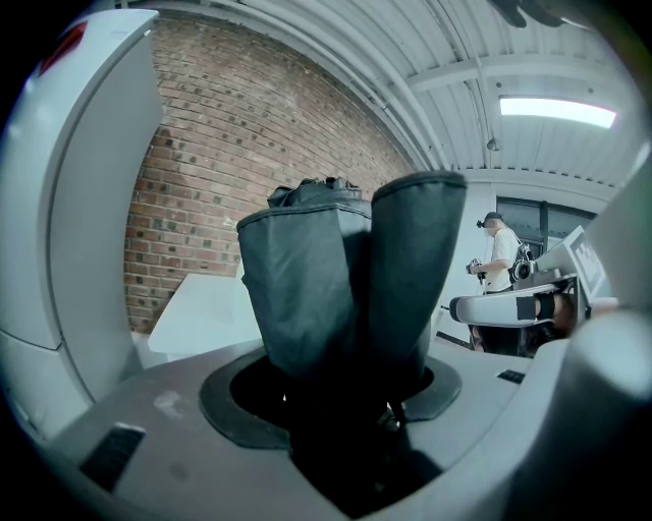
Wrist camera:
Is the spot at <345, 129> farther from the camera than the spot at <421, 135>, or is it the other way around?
the spot at <421, 135>
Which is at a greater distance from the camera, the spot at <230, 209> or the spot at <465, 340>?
the spot at <465, 340>
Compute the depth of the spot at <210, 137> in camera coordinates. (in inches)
21.8 in
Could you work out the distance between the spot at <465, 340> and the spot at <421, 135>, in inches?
119.3 in
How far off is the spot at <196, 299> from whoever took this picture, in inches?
17.2 in
